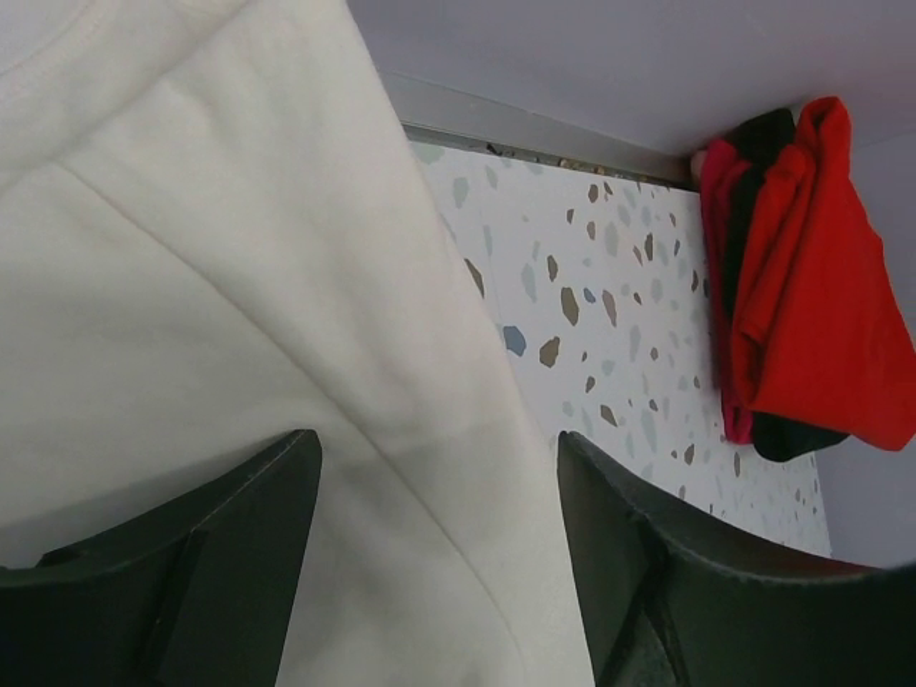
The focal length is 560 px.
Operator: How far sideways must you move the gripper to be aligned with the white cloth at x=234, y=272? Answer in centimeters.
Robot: left: 4.8 centimeters
